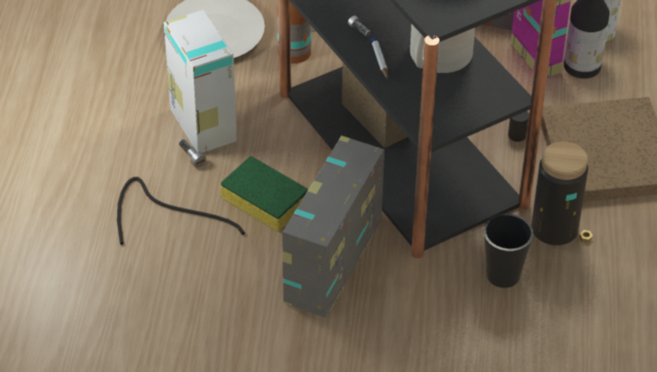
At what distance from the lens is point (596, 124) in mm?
2841

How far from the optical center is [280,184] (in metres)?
2.740

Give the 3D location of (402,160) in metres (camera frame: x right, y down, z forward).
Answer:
(0.110, -0.037, 2.806)

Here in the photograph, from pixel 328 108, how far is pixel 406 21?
0.232 meters

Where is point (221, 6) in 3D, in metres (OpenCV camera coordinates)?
(-0.172, -0.288, 3.033)

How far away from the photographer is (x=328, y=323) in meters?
2.608

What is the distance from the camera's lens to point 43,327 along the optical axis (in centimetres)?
259.8

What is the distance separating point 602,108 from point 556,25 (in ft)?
0.471

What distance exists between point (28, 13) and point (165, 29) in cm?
36.8

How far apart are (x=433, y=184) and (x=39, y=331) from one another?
0.614m

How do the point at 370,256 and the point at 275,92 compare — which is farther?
the point at 275,92

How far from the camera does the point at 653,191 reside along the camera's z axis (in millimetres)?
2771

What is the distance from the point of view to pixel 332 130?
2.847 meters

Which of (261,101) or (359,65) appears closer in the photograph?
(359,65)

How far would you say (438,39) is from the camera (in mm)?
2398

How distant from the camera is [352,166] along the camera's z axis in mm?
2604

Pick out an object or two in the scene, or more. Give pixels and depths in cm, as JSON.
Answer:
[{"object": "box", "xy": [201, 80], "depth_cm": 271.8}]
